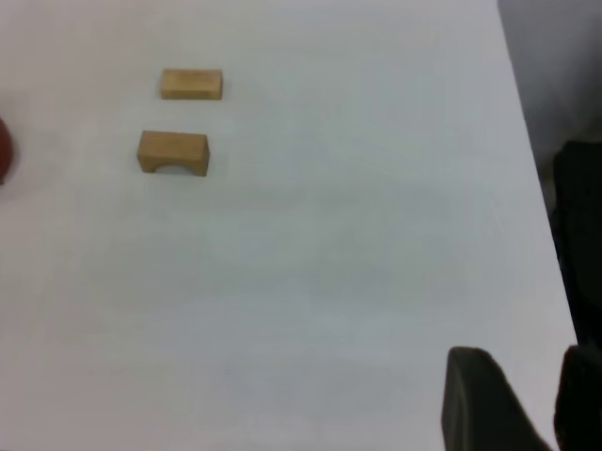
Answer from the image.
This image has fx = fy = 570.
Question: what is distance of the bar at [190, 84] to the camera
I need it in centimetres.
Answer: 60.9 cm

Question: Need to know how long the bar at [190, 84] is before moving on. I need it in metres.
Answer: 0.064 m

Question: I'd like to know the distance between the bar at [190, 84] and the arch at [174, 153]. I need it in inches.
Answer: 4.3 in

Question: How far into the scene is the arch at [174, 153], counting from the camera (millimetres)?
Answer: 538 mm

